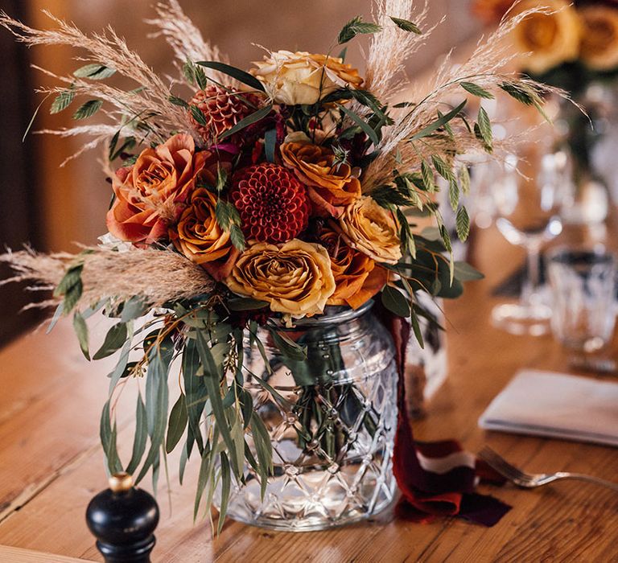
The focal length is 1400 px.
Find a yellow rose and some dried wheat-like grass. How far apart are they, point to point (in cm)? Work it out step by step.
Yellow rose: at (303, 76), depth ≈ 99.3 cm
Dried wheat-like grass: at (447, 90), depth ≈ 99.8 cm
Difference across the image ≈ 10.3 cm
Depth difference = 99.8 − 99.3 = 0.5 cm
Total distance = √(difference across the image² + depth difference²) = √(10.3² + 0.5²) = 10.3 cm
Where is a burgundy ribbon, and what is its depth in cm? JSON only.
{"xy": [429, 482], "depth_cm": 109.7}
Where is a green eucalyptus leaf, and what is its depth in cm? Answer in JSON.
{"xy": [215, 392], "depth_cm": 93.9}
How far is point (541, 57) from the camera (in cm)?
188.8
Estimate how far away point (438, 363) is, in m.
1.334
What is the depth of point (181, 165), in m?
0.982
